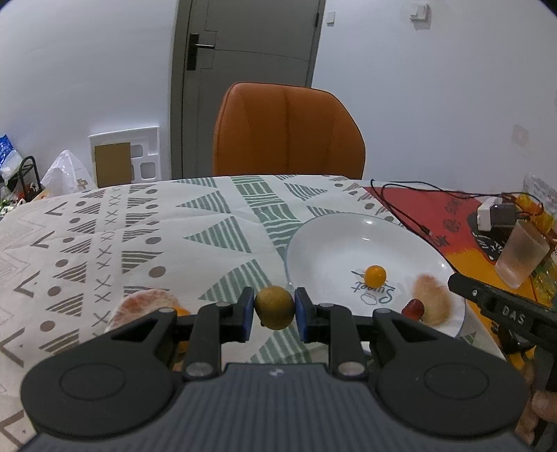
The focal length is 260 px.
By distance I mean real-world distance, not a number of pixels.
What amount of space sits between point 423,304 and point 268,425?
254mm

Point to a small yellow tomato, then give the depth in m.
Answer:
(375, 275), 0.259 m

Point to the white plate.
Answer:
[330,243]

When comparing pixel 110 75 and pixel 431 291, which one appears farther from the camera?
pixel 110 75

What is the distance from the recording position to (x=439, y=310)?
22.4 cm

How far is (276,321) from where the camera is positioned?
0.129 m

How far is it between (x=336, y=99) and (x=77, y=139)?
4.900 feet

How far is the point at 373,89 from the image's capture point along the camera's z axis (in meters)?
1.021

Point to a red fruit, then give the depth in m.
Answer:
(413, 308), 0.223 m

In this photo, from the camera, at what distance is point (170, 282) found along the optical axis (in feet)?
0.781

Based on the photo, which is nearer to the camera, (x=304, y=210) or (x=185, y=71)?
(x=304, y=210)

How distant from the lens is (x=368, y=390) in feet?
0.164

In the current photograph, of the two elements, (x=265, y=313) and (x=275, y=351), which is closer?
(x=265, y=313)

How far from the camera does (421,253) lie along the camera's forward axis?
0.291 meters

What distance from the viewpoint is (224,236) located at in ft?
1.005

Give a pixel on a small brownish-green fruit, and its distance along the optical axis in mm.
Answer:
(274,307), 129 mm

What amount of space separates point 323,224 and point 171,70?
142.8cm

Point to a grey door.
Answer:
(247,45)

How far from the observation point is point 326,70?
4.345 ft

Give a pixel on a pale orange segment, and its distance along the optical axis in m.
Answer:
(431, 299), 0.237 m

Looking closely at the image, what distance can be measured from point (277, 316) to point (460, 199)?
2.261 feet

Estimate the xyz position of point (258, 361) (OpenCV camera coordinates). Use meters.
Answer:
(-0.014, 0.104, 0.189)

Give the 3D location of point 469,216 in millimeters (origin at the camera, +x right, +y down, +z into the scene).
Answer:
(468, -38, 498)
